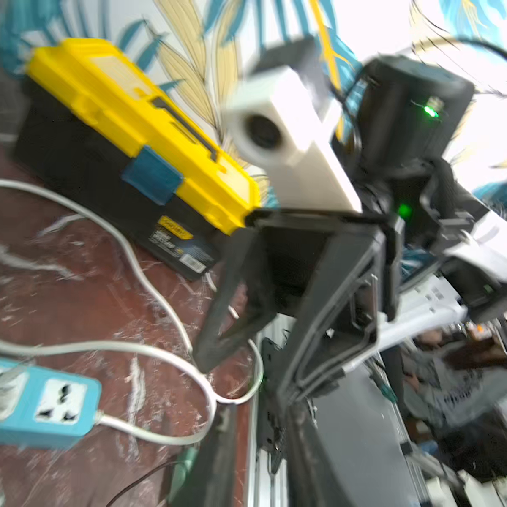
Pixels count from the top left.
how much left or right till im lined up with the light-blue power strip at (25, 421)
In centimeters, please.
Should be 19.2 centimeters to the left.

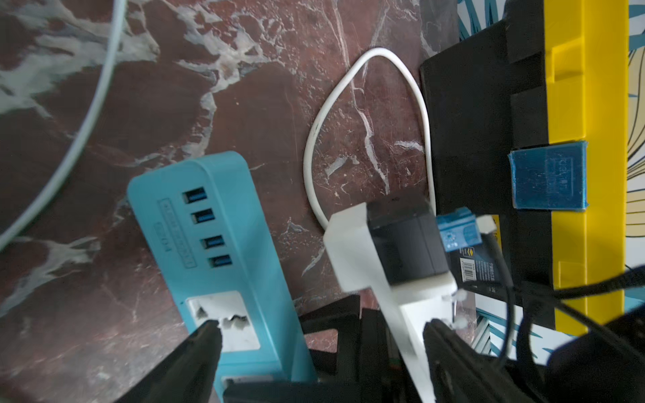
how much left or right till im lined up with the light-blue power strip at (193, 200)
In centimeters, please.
Should be 5.5 centimeters to the left.

